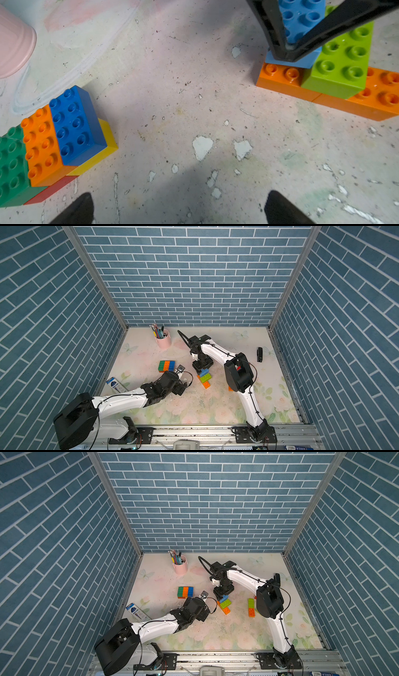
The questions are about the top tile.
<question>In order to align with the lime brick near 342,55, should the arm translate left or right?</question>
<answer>right</answer>
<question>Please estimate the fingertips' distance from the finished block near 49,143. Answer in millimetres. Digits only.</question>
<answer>128</answer>
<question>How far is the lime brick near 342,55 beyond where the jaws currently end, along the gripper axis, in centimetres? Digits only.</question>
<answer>5.9</answer>
